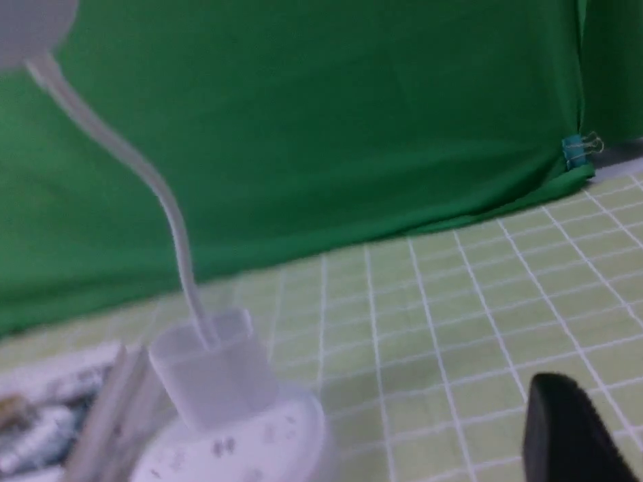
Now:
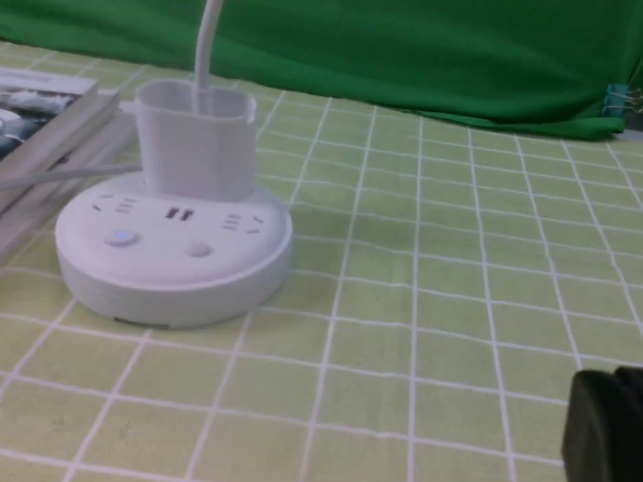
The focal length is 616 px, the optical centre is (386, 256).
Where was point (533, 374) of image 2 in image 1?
hidden
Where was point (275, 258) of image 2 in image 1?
[319, 453]
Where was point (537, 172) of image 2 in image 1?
[531, 249]
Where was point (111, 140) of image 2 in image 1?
[150, 388]
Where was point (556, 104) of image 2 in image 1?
[523, 177]
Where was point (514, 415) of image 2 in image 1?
out of view
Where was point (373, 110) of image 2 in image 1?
[365, 250]
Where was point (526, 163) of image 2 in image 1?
[517, 243]
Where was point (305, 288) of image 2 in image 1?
[358, 466]
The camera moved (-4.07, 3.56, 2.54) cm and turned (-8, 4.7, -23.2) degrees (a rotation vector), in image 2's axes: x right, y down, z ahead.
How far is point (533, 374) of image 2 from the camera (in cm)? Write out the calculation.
Match in image 1: hidden, so can't triangulate
Depth ≈ 34.7 cm
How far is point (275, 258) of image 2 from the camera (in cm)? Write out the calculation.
Match in image 1: (319, 453)
Lens distortion: small
Without the rotation = (319, 453) rotated by (8, -4.7, 23.2) degrees = (217, 315)
Disparity in x = 217 − 275 = -58 px
Pixels from centre = 217 − 386 = -169 px
Depth = (focal length × move right − pixels from centre × move ahead) ÷ disparity = (616 × (-4.07) − (-169) × 2.54) ÷ (-58) = (-2507.12 − (-429.26)) ÷ (-58) = -2077.86 ÷ (-58) = 35.8 cm
